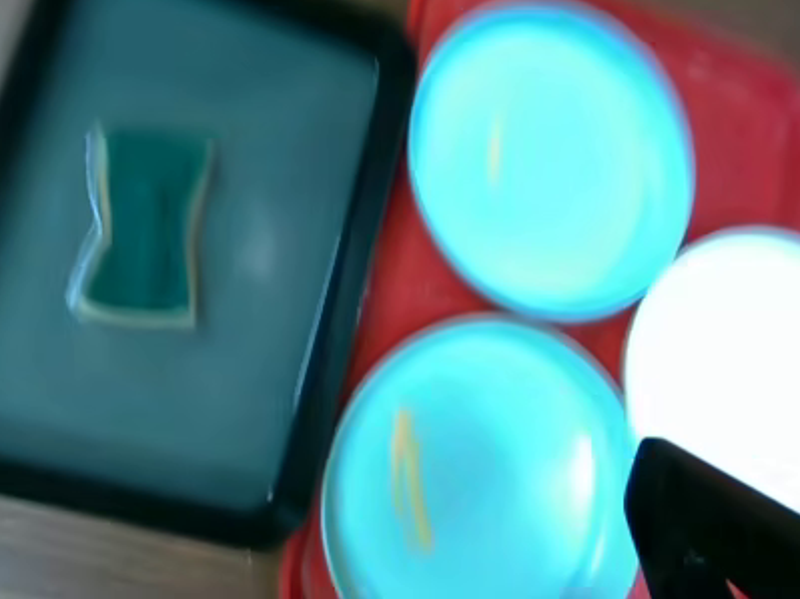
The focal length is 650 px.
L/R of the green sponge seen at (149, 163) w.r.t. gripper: left
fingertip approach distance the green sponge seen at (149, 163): 220mm
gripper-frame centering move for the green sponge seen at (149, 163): 72mm left, then 28mm down
